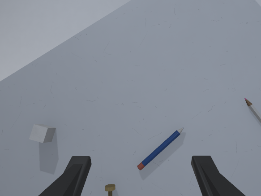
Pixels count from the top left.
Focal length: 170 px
Relative to the camera, the bolt at pixel [110, 193] sits at a depth of 310 mm.
The range offset of the point at [129, 5] beyond the pen at pixel [160, 149] is 66 mm.
In terms of distance to the camera, between the point at [161, 170] and the point at [99, 22] the larger belongs to the point at [99, 22].
The point at [31, 155] is at a depth of 350 mm.
The photo places the point at [196, 109] at a depth of 329 mm.
In this image, the depth of the point at [230, 153] is roughly 309 mm.
In camera coordinates, the point at [198, 33] has a depth of 354 mm.
